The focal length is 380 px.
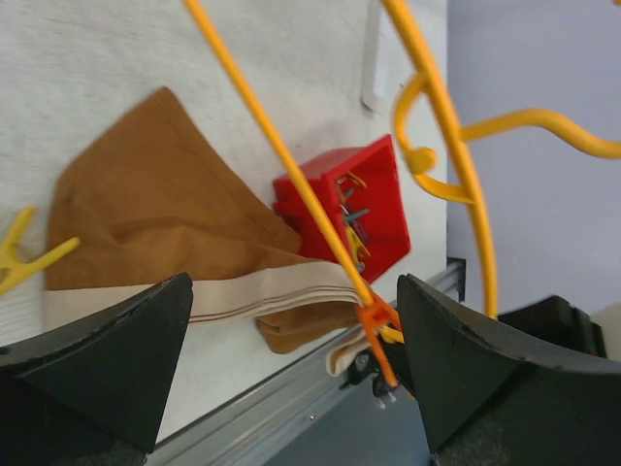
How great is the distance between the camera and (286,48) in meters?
0.380

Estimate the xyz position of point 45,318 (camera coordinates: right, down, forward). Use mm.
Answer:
(-169, 52, 243)

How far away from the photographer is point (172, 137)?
0.294 m

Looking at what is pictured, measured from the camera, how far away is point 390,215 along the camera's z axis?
17.02 inches

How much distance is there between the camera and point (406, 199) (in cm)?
59.4

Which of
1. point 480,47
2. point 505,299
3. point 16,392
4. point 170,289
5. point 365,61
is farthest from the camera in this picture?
point 505,299

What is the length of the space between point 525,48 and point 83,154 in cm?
71.8

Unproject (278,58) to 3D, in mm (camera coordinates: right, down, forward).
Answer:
(-29, -176, 374)

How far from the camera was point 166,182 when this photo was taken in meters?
0.295

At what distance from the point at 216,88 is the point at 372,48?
0.243 meters

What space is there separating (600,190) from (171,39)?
67.8cm

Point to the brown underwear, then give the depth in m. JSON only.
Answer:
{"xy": [166, 215], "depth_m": 0.295}

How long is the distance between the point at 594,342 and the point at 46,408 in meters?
0.255

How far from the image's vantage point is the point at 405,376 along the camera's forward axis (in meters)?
0.257

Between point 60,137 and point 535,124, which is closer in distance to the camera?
point 535,124

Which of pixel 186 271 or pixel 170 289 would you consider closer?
pixel 170 289

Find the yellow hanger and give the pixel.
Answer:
(263, 127)

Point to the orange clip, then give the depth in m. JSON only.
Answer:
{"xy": [377, 315], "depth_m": 0.246}

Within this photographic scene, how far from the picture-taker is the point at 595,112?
0.608 meters

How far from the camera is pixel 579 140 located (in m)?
0.139
